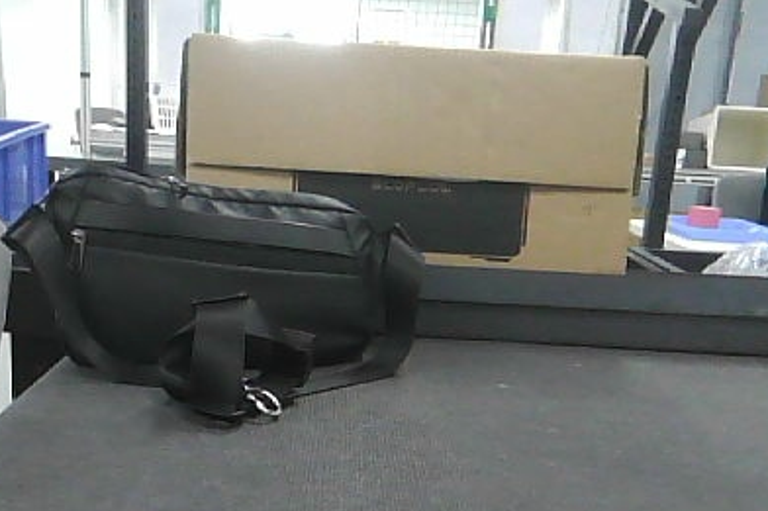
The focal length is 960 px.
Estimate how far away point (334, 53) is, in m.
0.95
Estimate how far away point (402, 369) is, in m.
0.87
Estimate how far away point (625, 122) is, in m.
0.95
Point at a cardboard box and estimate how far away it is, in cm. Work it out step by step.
Position in the image: (500, 155)
Edges: (184, 142), (636, 166)
Span in the image = sqrt((636 - 184)**2 + (166 - 142)**2) = 453 px
Physical span ~ 45.0 cm
Distance = focal length * physical span / span in the image = 960 * 45.0 / 453 = 95.4 cm
